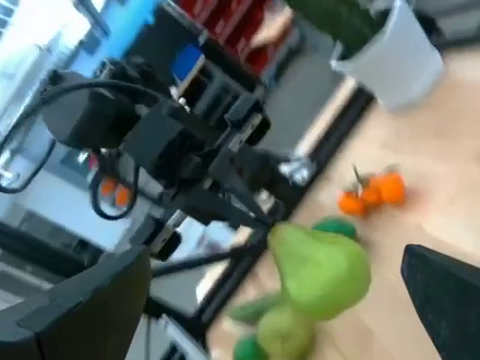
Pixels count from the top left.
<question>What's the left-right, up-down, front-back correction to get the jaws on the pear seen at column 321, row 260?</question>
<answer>2.0 inches right, 3.3 inches down and 5.6 inches forward in the hand's frame.</answer>
